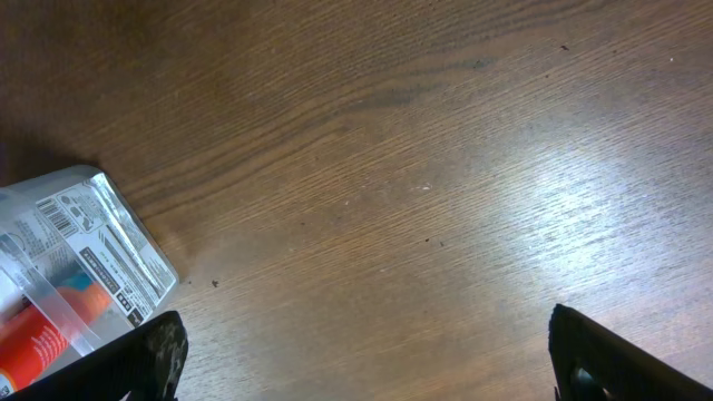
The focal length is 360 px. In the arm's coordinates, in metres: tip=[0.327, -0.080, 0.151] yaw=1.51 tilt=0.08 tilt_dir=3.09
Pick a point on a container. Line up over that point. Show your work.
Container: at (80, 251)
Spot straight below the gripper: (354, 169)
Gap right in the image ≈ -0.150 m
Gap up in the image ≈ -0.030 m
Image right, in the arm's axes = (cos(yaw), sin(yaw)) = (cos(1.51), sin(1.51)) = (0.061, 0.998)
Image up, in the arm's axes = (-sin(yaw), cos(yaw)) = (-0.998, 0.061)
Move = gap right * image right + gap up * image up = -0.150 * (0.061, 0.998) + (-0.030) * (-0.998, 0.061) = (0.021, -0.152) m
New position = tip + move = (0.327, -0.080) + (0.021, -0.152) = (0.348, -0.232) m
Distance to move = sqrt(0.021^2 + (-0.152)^2) = 0.153 m
Lined up to begin with (within 0.02 m)? 0.153 >= 0.02, so no
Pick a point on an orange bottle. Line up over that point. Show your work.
Orange bottle: at (33, 343)
Spot straight below the gripper: (354, 169)
Gap right in the image ≈ -0.149 m
Gap up in the image ≈ -0.056 m
Image right, in the arm's axes = (cos(yaw), sin(yaw)) = (cos(1.51), sin(1.51)) = (0.061, 0.998)
Image up, in the arm's axes = (-sin(yaw), cos(yaw)) = (-0.998, 0.061)
Move = gap right * image right + gap up * image up = -0.149 * (0.061, 0.998) + (-0.056) * (-0.998, 0.061) = (0.047, -0.152) m
New position = tip + move = (0.327, -0.080) + (0.047, -0.152) = (0.374, -0.232) m
Distance to move = sqrt(0.047^2 + (-0.152)^2) = 0.159 m
Lined up to begin with (within 0.02 m)? 0.159 >= 0.02, so no
